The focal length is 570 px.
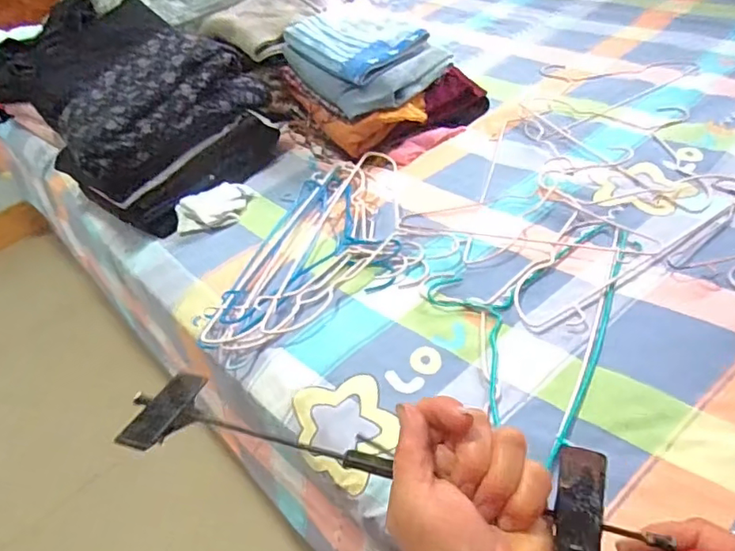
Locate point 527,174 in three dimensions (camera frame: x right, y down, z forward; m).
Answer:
(0.279, -0.177, 0.991)

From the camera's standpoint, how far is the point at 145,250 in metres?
1.024

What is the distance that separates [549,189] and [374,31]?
49.1 cm

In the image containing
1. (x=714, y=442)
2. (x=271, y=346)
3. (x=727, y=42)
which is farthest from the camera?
(x=727, y=42)

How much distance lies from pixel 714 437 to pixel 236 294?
2.065 feet

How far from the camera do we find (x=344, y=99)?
106.7cm

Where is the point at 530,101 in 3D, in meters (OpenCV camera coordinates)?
(0.345, -0.369, 1.203)

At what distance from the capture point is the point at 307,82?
1.163 meters

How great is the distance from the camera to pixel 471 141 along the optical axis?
1.118 metres

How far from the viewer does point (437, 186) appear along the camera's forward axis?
100.7 centimetres

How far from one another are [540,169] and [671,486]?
576 millimetres

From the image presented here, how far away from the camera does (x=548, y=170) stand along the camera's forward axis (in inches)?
38.26

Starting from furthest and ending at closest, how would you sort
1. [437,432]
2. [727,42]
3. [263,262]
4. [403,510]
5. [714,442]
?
[727,42], [263,262], [714,442], [437,432], [403,510]

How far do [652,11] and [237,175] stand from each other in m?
1.216

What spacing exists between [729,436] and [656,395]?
0.077 metres

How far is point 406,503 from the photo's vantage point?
28.6cm

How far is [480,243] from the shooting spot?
86.1cm

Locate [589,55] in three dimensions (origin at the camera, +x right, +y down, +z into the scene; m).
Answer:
(0.520, -0.516, 1.327)

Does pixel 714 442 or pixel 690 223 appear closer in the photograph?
pixel 714 442

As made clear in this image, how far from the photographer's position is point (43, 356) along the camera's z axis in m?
1.728

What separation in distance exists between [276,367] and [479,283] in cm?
30.4

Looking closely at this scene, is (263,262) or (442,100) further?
(442,100)

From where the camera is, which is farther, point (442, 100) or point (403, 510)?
point (442, 100)
